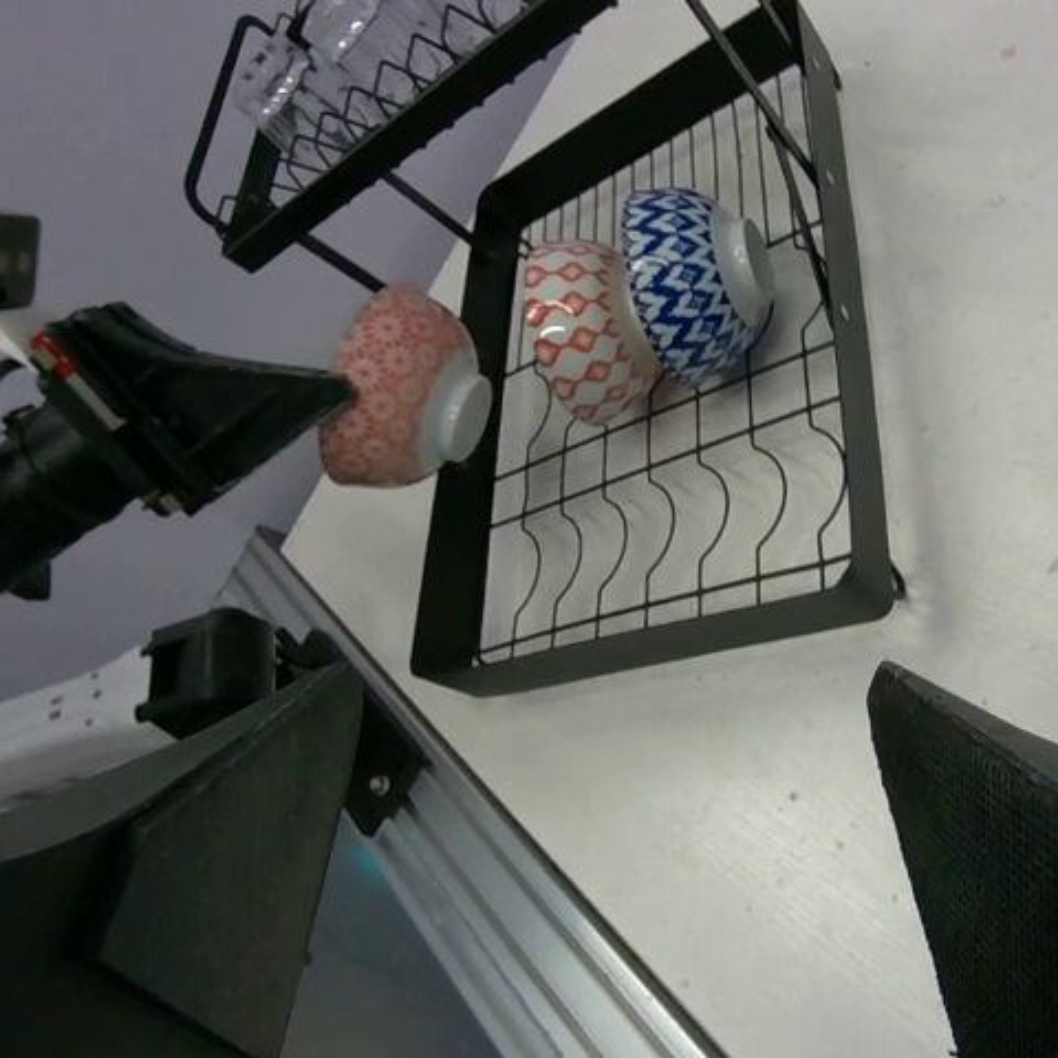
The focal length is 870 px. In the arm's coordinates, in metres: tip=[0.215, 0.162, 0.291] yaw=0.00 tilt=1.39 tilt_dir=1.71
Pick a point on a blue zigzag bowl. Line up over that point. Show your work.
Blue zigzag bowl: at (693, 276)
Where the gripper would land: (1045, 829)
Gap right in the picture ≈ -0.088 m
Gap up in the picture ≈ 0.268 m
Picture right, in the arm's axes = (cos(yaw), sin(yaw)) = (cos(0.00), sin(0.00)) = (1.000, 0.000)
Picture up, in the arm's axes = (-sin(yaw), cos(yaw)) = (0.000, 1.000)
Move = gap right × picture right + gap up × picture up = -0.088 × (1.000, 0.000) + 0.268 × (0.000, 1.000) = (-0.088, 0.268) m
Target = tip + move = (0.215, 0.162) + (-0.088, 0.268) = (0.127, 0.430) m
Distance to move = √((-0.088)² + 0.268²) = 0.282 m
Lined up to begin with (within 0.02 m)? 0.282 ≥ 0.02, so no
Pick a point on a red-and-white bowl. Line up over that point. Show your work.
Red-and-white bowl: at (589, 329)
Where the gripper would land: (1045, 829)
Gap right in the picture ≈ -0.158 m
Gap up in the picture ≈ 0.271 m
Picture right, in the arm's axes = (cos(yaw), sin(yaw)) = (cos(0.00), sin(0.00)) = (1.000, 0.000)
Picture up, in the arm's axes = (-sin(yaw), cos(yaw)) = (0.000, 1.000)
Move = gap right × picture right + gap up × picture up = -0.158 × (1.000, 0.000) + 0.271 × (0.000, 1.000) = (-0.158, 0.271) m
Target = tip + move = (0.215, 0.162) + (-0.158, 0.271) = (0.057, 0.433) m
Distance to move = √((-0.158)² + 0.271²) = 0.314 m
Lined up to begin with (within 0.02 m)? 0.314 ≥ 0.02, so no
